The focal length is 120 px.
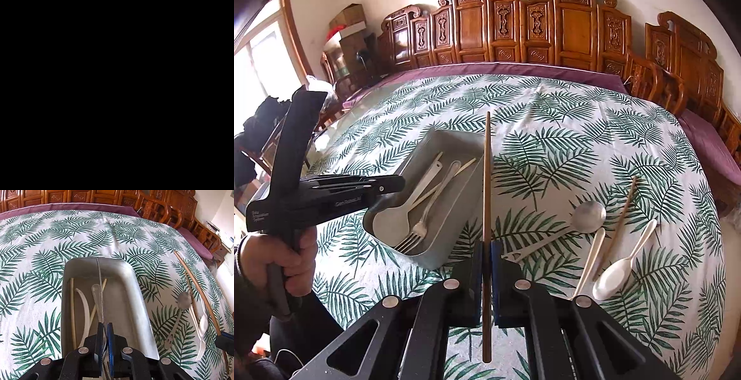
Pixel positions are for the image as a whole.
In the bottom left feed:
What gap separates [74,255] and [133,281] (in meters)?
0.163

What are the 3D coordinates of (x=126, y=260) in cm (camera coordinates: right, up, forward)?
(2.5, 6.5, 32.4)

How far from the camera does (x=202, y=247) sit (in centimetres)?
99.9

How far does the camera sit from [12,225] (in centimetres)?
33.3

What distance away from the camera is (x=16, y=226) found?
0.333 m

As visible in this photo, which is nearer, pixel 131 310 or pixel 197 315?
pixel 131 310

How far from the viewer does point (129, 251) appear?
1.178ft

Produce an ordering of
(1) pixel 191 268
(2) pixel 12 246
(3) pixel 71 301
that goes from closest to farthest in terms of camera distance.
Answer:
1. (3) pixel 71 301
2. (2) pixel 12 246
3. (1) pixel 191 268

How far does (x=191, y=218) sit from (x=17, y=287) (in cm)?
184.2

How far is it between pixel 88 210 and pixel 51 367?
1003 millimetres

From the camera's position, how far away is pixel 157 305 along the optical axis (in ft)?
0.856

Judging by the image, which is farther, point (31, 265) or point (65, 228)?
point (65, 228)

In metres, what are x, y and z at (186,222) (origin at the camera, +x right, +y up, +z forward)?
(0.932, 0.838, 1.276)

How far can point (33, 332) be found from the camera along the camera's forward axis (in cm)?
15.7

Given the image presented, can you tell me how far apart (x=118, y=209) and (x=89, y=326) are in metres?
1.057

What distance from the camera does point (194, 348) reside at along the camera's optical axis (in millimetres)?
217

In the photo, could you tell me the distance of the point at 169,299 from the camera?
0.932 ft
